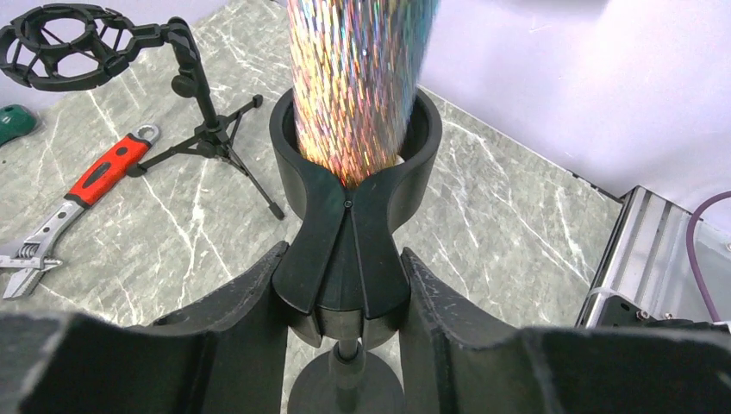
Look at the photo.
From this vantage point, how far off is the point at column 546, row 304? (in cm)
43.5 cm
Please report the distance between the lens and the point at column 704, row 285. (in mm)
462 mm
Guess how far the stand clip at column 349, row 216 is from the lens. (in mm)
124 mm
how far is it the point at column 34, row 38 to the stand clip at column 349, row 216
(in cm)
32.7 cm
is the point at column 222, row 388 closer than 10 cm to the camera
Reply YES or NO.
YES
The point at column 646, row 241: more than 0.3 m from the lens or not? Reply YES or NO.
YES
